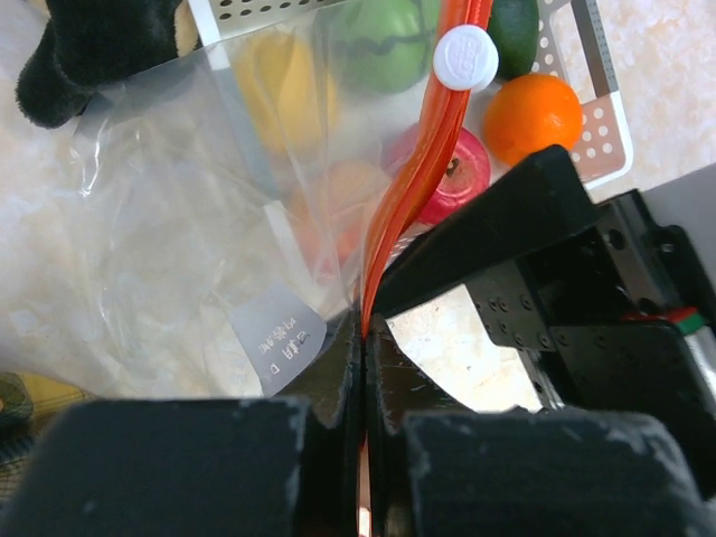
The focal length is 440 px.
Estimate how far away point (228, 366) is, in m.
0.33
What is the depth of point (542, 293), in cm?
15.3
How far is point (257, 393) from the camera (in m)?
0.34
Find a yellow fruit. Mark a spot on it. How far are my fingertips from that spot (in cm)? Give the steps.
Where the fingertips would meet: at (366, 325), depth ~ 14.9 cm
Yellow fruit: at (292, 106), depth ~ 33.2 cm
Forward = object depth - fingertip depth = 33.2 - 14.9 = 18.3 cm
Right of the fingertips ~ -5.5 cm
Down from the fingertips ~ -14.3 cm
Distance = sqrt(forward**2 + right**2 + down**2) = sqrt(18.3**2 + (-5.5)**2 + (-14.3)**2) = 23.9 cm
